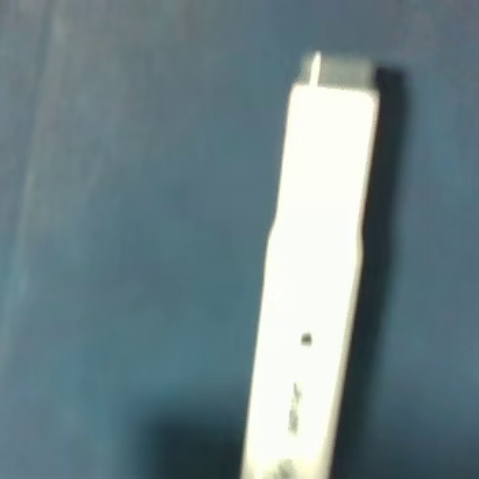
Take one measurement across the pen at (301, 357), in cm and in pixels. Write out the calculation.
True size: about 1.6 cm
Edges: (256, 352), (346, 363)
Size in the image = sqrt((346 - 256)^2 + (363 - 352)^2) = 91 px
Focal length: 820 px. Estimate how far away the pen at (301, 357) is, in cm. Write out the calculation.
Depth = focal length * true size / size in the image = 820 * 1.6 / 91 = 14.4 cm
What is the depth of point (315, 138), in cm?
13.2
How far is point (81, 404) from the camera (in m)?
0.168
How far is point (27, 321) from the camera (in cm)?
16.3
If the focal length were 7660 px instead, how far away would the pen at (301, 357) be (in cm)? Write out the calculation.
Depth = focal length * true size / size in the image = 7660 * 1.6 / 91 = 134.7 cm
